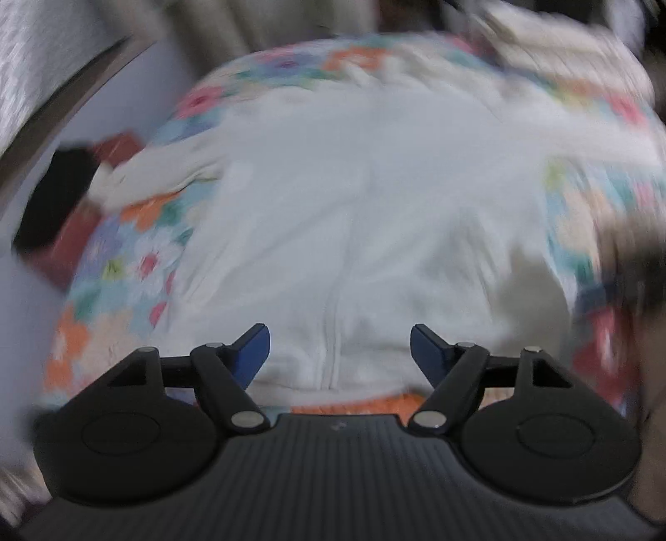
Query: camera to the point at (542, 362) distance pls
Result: 3.1 inches
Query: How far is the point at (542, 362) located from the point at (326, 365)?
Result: 9.9 inches
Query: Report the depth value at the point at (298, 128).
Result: 20.0 inches
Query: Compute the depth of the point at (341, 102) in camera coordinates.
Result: 21.0 inches
